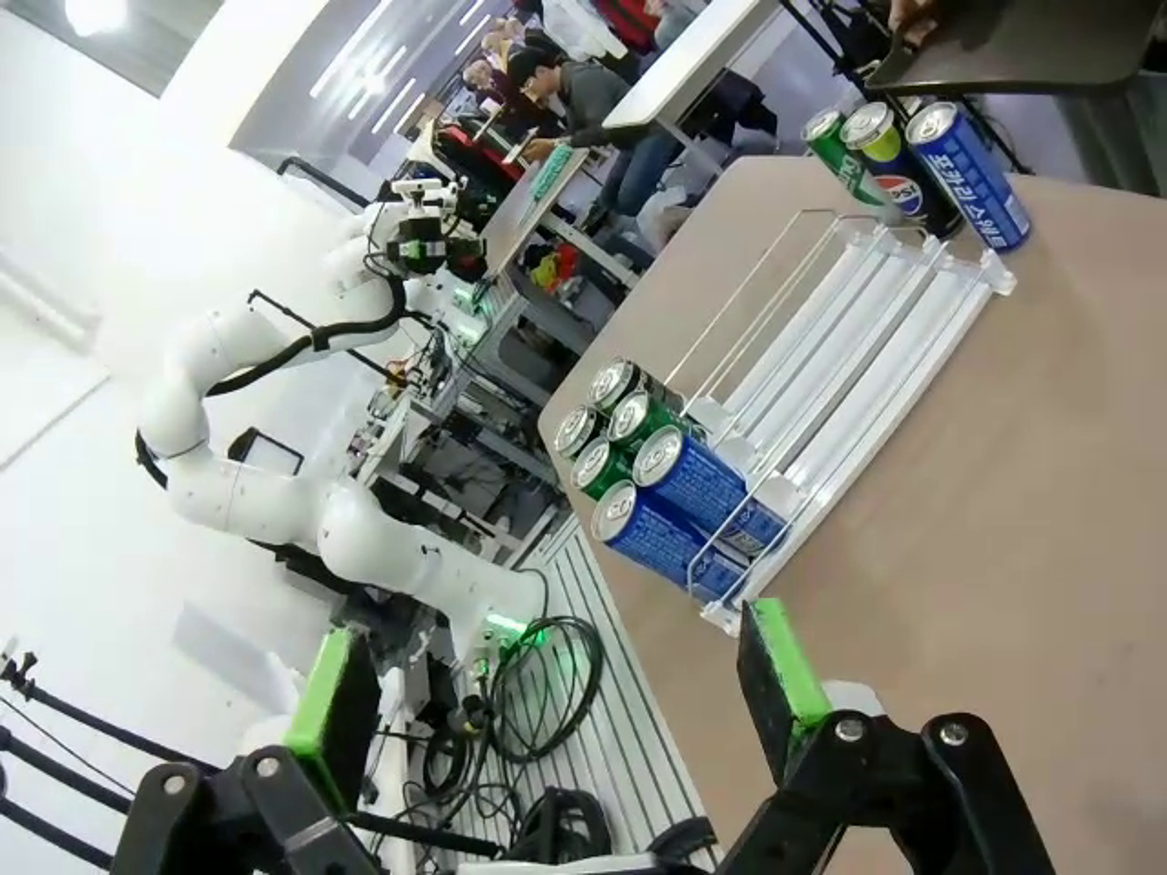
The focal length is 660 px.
If a curtain were drawn across the photo starting from the left edge, would the rack at x=841, y=350 be hidden before the centre is?
[A] no [B] yes
A
To fix the centring error on the rack at x=841, y=350, should the camera be rotated left or right?
[A] left [B] right
B
